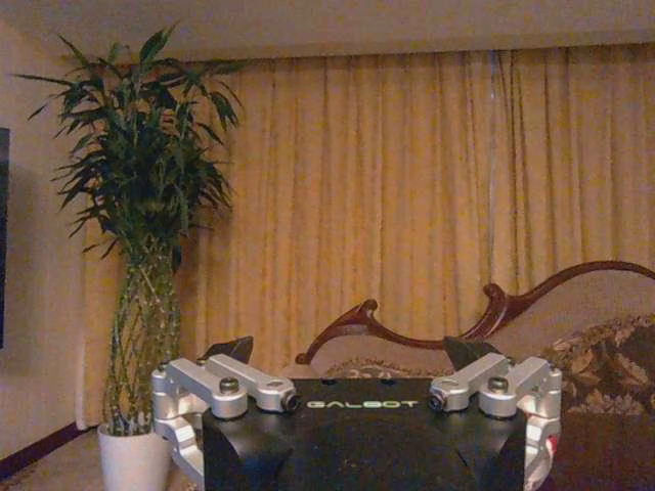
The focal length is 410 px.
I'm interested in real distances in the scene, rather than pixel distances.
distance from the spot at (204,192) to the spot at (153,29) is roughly 0.89 meters
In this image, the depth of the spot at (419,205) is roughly 2.39 meters.
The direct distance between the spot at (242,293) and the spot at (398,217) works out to 1.05 meters.
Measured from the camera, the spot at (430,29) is 2.09 meters away.
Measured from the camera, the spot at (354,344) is 1.83 meters away.
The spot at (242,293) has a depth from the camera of 2.46 meters.
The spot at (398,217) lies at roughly 2.39 meters from the camera.
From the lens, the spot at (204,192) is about 2.09 meters away.
